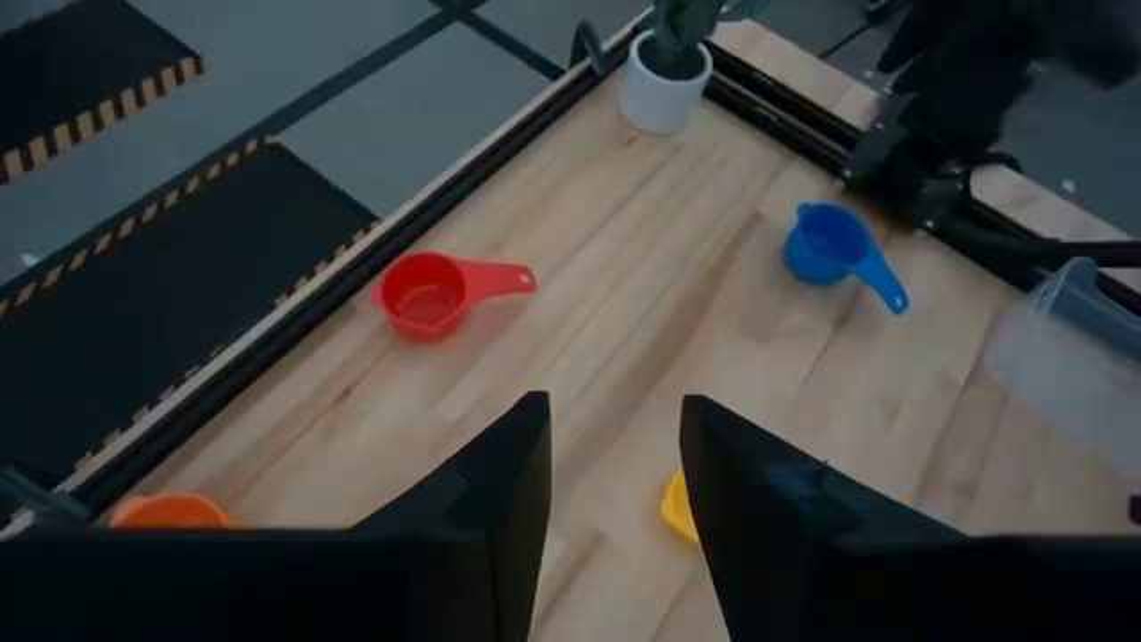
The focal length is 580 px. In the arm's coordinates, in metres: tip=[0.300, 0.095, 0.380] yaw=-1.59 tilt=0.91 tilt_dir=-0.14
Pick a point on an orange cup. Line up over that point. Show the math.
Orange cup: pixel (172, 509)
Spot straight below the gripper: (514, 616)
Error right in the image ≈ -0.244 m
Error up in the image ≈ 0.058 m
Image right, in the arm's axes = (cos(yaw), sin(yaw)) = (cos(-1.59), sin(-1.59)) = (-0.019, -1.000)
Image up, in the arm's axes = (-sin(yaw), cos(yaw)) = (1.000, -0.019)
Move = error right × image right + error up × image up = -0.244 × (-0.019, -1.000) + 0.058 × (1.000, -0.019) = (0.063, 0.243) m
Goal = tip + move = (0.300, 0.095) + (0.063, 0.243) = (0.363, 0.338) m
Length of the move = √(0.063² + 0.243²) = 0.251 m
Lined up before the move (within 0.02 m)? 0.251 ≥ 0.02, so no
